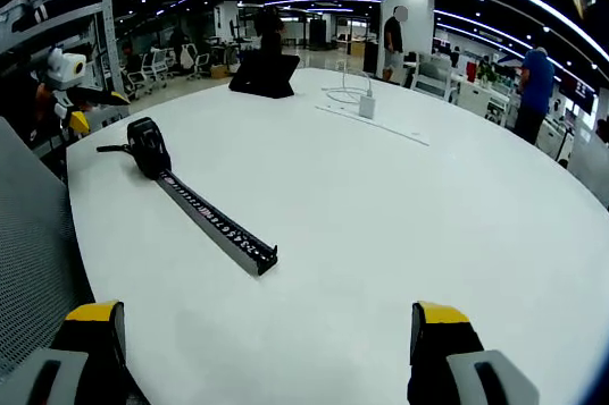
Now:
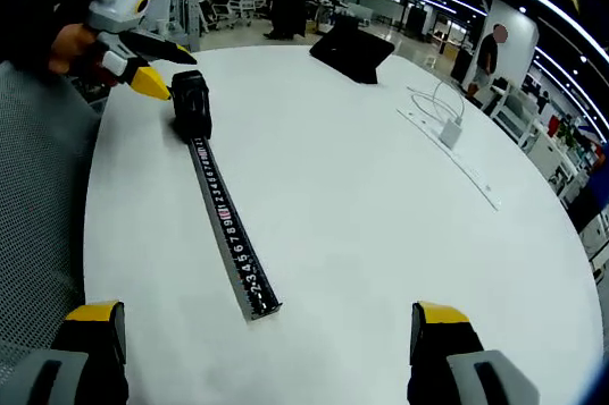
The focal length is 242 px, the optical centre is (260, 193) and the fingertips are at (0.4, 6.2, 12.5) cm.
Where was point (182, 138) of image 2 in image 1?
[147, 176]
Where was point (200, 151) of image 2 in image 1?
[167, 180]
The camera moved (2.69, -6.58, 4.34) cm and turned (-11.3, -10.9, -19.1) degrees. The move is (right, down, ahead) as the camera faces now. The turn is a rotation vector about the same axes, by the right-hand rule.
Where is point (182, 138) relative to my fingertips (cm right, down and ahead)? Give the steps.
Match in image 1: (147, 176)
Lens distortion: small
With the camera's turn undone = (147, 176) rotated by (11.3, 10.9, 19.1) degrees = (214, 102)
Shift in y = 102 - 138 = -36 px
Pixels from centre = 102 - 193 = -91 px
Depth = (focal length * move down - pixels from centre * move ahead) / shift = (242 * (-6.58) - (-91) * 4.34) / (-36) = (-1592.36 - (-394.94)) / (-36) = -1197.42 / (-36) = 33.3 cm
Right of the camera ≈ -11.4 cm
Down from the camera ≈ -7.9 cm
Offset = (right, down, depth) - fingertips = (-11.4, -7.9, 33.3) - (0.4, 6.2, 12.5) = (-11.8, -14.1, 20.8) cm
Would the fingertips close on that exact spot? no
